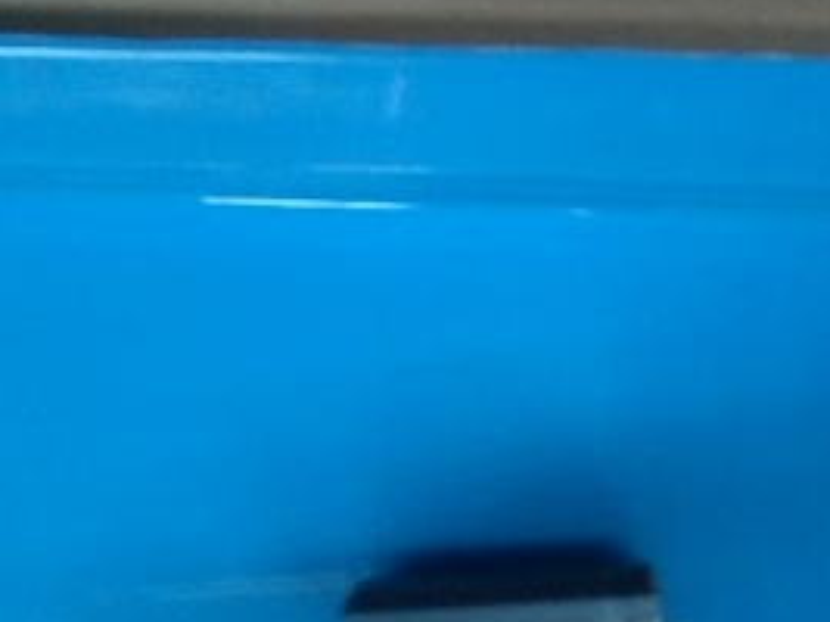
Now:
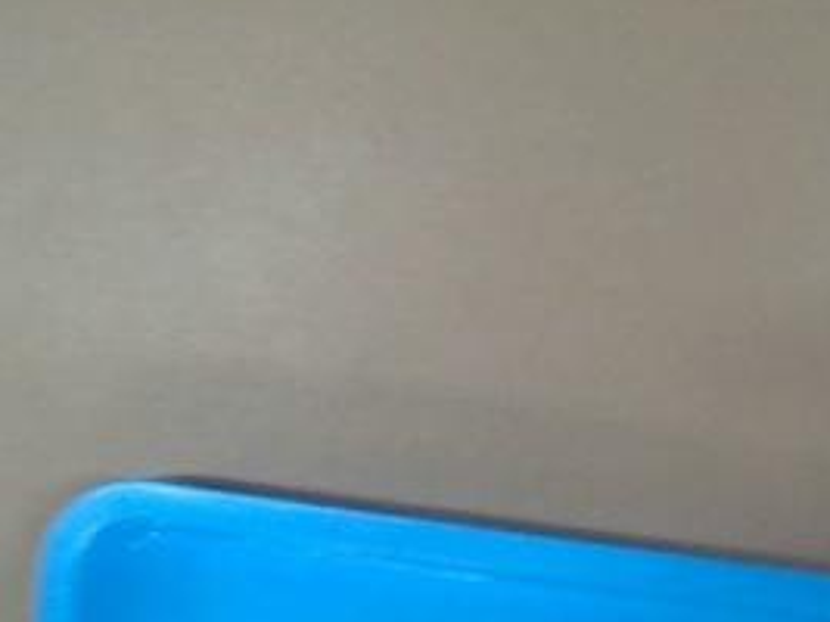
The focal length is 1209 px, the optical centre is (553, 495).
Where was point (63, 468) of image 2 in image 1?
out of view
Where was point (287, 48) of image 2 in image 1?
out of view
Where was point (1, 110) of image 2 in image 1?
out of view
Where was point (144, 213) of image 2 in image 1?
out of view
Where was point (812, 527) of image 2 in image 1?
out of view
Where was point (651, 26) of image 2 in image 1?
out of view
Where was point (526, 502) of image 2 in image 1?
out of view
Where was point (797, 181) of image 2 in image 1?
out of view
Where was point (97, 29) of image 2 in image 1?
out of view
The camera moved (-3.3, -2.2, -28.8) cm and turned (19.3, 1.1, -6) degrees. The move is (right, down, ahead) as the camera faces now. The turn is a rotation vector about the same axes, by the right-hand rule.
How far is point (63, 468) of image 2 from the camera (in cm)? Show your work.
Match in image 1: out of view, so can't triangulate
Depth ≈ 45.7 cm
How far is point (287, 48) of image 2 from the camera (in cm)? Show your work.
Match in image 1: out of view, so can't triangulate
Depth ≈ 43.0 cm
